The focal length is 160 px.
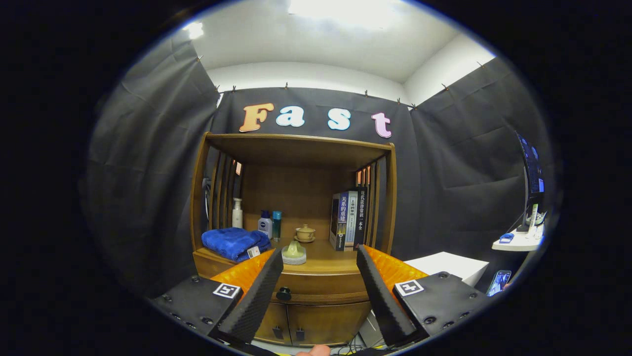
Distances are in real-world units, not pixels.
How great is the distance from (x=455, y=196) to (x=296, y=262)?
3.914 feet

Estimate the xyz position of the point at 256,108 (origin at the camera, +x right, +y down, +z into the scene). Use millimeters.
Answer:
(-639, -870, 1359)

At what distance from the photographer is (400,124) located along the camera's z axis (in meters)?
1.46

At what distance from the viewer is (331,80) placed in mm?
1959

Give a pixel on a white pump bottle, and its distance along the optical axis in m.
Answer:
(237, 213), 0.622 m

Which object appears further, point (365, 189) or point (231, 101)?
point (231, 101)

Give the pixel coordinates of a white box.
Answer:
(449, 265)

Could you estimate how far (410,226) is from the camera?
118.4 centimetres

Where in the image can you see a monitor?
(531, 173)

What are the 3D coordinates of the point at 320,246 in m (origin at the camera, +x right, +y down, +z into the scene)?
(0.001, 0.289, 0.610)

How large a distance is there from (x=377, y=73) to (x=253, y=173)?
9.984 ft

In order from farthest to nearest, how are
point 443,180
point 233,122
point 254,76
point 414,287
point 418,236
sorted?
point 254,76 > point 233,122 > point 418,236 > point 443,180 > point 414,287

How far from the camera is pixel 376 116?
4.803ft

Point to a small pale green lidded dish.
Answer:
(293,252)

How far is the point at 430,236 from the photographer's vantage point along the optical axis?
105.4 centimetres

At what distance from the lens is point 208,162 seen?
1122mm

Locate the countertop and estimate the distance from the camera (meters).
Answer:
(326, 259), 0.472 meters

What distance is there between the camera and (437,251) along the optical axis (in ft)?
3.05

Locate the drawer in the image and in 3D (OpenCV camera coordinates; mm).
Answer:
(320, 286), at (1, 313, 352)

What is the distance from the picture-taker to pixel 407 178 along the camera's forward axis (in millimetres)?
1282

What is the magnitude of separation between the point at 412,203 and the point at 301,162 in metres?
1.08

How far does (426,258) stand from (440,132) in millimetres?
1247

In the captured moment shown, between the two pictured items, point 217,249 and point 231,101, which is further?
point 231,101
